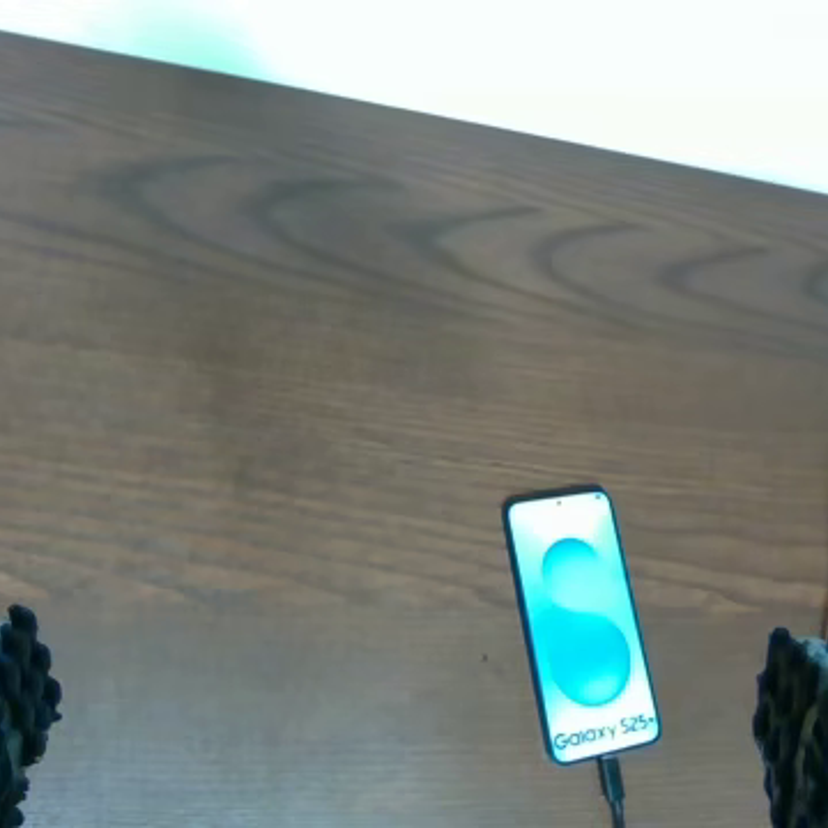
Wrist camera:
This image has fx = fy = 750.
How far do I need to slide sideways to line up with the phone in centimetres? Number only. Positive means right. +10.1
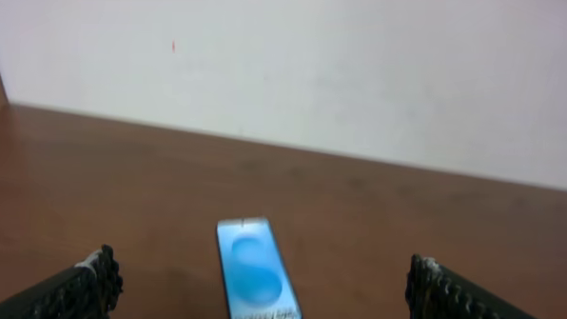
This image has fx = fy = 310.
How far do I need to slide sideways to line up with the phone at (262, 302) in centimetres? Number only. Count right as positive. -0.4
